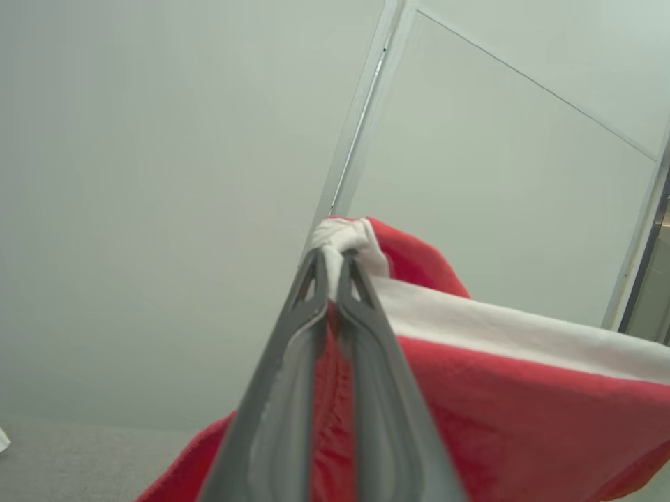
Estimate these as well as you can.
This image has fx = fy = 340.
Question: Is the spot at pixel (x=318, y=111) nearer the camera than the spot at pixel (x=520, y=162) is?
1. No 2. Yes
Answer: 2

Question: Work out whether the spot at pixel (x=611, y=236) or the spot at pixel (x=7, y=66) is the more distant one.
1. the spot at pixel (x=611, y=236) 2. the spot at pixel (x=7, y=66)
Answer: 1

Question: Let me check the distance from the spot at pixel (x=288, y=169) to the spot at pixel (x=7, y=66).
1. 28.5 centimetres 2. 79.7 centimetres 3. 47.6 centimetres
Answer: 3

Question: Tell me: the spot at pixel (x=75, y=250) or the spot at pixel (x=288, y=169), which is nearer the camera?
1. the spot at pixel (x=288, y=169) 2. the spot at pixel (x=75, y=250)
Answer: 2

